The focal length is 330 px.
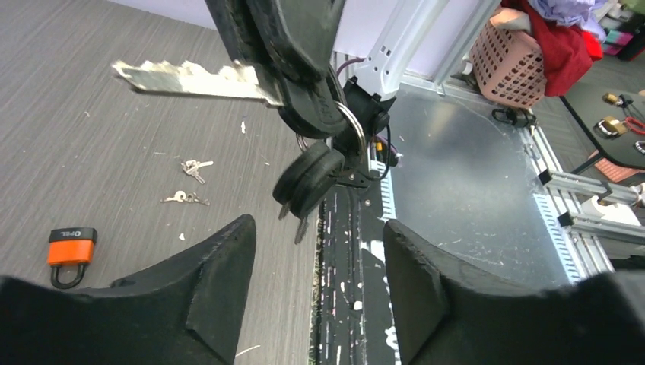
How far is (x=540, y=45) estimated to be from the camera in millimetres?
714

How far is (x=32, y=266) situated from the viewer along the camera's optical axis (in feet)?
1.264

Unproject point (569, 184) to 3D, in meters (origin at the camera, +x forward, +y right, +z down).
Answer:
(0.732, 0.556, 0.000)

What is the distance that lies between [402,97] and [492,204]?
1.041ft

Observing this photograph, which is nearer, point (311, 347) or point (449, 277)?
point (449, 277)

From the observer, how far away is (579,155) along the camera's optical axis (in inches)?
80.73

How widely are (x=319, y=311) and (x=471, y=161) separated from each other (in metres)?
0.480

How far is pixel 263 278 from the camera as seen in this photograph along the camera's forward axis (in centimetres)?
45.2

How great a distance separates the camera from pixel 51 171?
45.7 cm

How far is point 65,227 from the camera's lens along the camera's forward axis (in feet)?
1.376

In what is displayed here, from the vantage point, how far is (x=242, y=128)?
0.597 m

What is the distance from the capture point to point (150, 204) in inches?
18.49

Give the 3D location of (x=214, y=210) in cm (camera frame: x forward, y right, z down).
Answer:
(49.0, -16.0, 3.8)

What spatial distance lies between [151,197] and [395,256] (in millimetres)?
448

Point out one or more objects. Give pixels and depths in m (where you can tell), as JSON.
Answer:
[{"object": "loose keys", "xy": [190, 167], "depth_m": 0.520}, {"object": "orange padlock", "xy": [71, 251], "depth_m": 0.387}, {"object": "silver key", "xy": [190, 78]}]

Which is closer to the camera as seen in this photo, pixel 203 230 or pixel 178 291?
pixel 178 291

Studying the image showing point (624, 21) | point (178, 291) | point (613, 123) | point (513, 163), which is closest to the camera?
point (178, 291)

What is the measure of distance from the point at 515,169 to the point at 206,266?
2.651ft
